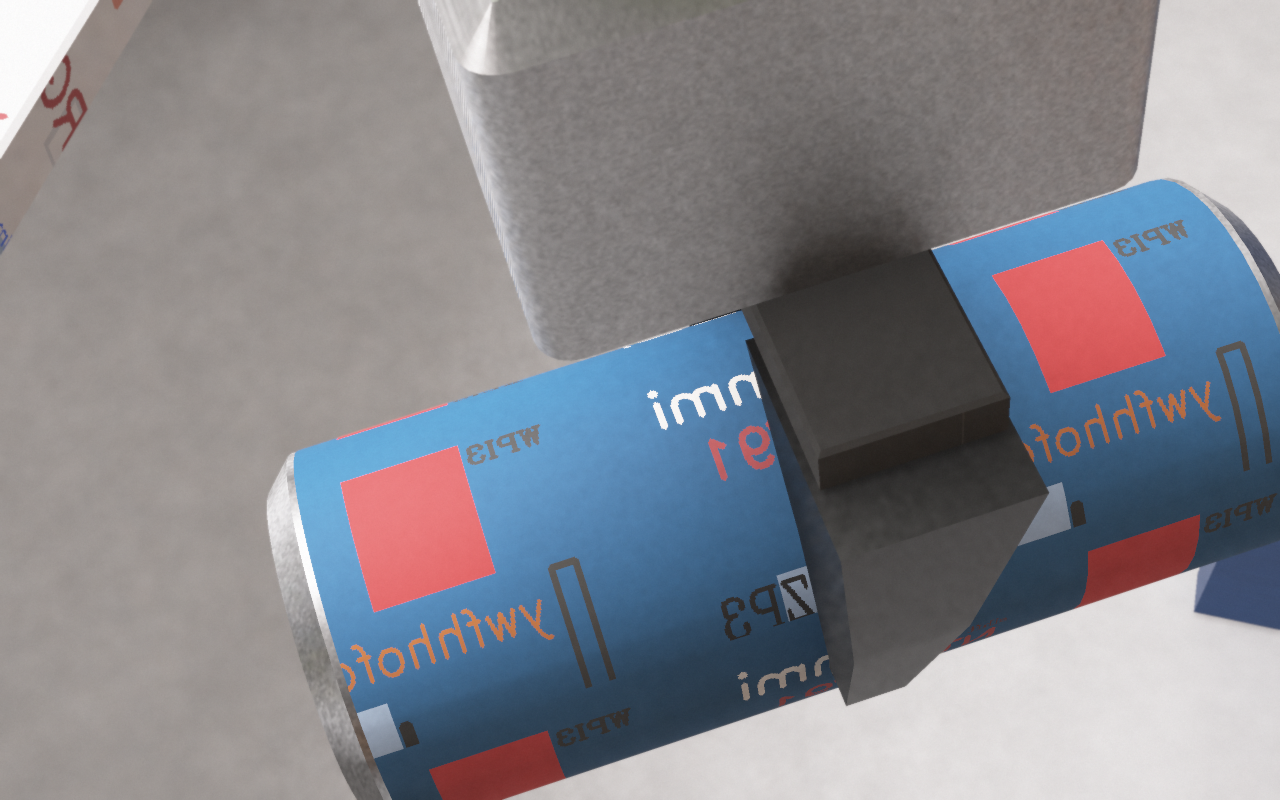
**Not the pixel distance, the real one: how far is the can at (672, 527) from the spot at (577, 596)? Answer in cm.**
1.4 centimetres

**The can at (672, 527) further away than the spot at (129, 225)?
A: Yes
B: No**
B

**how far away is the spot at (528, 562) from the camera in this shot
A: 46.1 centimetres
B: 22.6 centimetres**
B

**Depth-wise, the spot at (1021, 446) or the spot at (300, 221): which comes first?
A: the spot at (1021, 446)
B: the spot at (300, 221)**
A

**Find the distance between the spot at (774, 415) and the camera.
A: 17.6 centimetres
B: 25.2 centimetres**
A

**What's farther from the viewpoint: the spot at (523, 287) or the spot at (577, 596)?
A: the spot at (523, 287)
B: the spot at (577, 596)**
B

